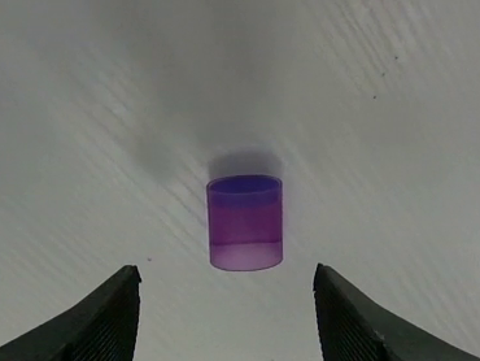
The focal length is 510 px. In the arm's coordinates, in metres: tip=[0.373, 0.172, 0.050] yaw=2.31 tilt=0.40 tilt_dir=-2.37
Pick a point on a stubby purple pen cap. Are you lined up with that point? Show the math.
Stubby purple pen cap: at (244, 204)
Going straight down, the gripper lands at: (227, 229)
Gap right in the picture ~ 0.006 m
Gap up in the picture ~ 0.009 m
Picture right, in the arm's axes = (cos(yaw), sin(yaw)) = (cos(2.31), sin(2.31)) = (-0.674, 0.739)
Picture up, in the arm's axes = (-sin(yaw), cos(yaw)) = (-0.739, -0.674)
Move = gap right * picture right + gap up * picture up = 0.006 * (-0.674, 0.739) + 0.009 * (-0.739, -0.674) = (-0.011, -0.002) m
Goal = tip + move = (0.373, 0.172) + (-0.011, -0.002) = (0.362, 0.170) m
Distance to move = sqrt((-0.011)**2 + (-0.002)**2) = 0.011 m
Lined up (within 0.02 m)? 0.011 < 0.02, so yes
